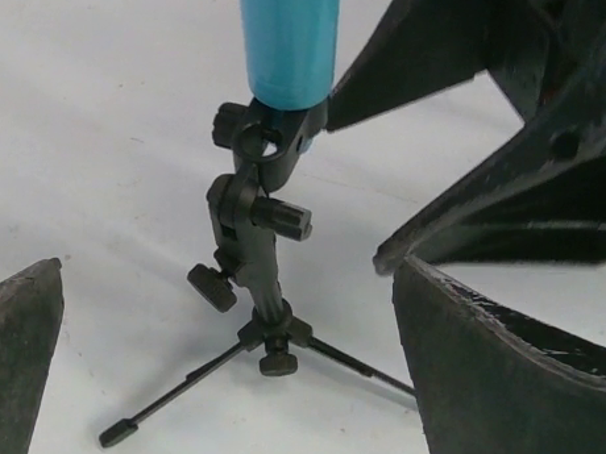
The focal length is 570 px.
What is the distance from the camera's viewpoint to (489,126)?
0.421 m

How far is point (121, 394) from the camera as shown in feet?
1.148

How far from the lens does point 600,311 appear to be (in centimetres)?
36.6

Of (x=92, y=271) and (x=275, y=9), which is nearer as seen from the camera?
(x=275, y=9)

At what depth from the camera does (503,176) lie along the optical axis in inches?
7.02

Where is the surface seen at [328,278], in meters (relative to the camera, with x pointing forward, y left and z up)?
(0.378, -0.015, -0.033)

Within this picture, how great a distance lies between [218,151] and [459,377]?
1.095 feet

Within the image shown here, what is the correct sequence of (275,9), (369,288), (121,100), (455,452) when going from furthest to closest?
(121,100), (369,288), (275,9), (455,452)

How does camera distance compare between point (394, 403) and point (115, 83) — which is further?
point (115, 83)

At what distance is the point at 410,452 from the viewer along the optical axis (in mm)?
335

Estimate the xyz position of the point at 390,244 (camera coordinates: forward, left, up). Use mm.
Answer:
(207, -30, -6)

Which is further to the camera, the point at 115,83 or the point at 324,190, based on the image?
the point at 115,83

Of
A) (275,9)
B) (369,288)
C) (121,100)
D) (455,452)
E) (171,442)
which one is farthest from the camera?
(121,100)

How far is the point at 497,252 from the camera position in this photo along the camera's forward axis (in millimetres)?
209

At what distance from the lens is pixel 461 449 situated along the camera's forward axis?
11.1 centimetres

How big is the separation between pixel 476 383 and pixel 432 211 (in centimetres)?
9.9

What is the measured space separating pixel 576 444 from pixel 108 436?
0.316 m

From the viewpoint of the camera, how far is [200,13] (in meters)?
0.479

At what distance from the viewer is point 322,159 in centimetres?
41.5

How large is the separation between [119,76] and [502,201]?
0.362 metres

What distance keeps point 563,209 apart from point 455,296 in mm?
99

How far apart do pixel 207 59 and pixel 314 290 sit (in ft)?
0.705

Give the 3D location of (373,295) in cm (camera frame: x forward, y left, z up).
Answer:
(37.3, -4.3, -4.3)
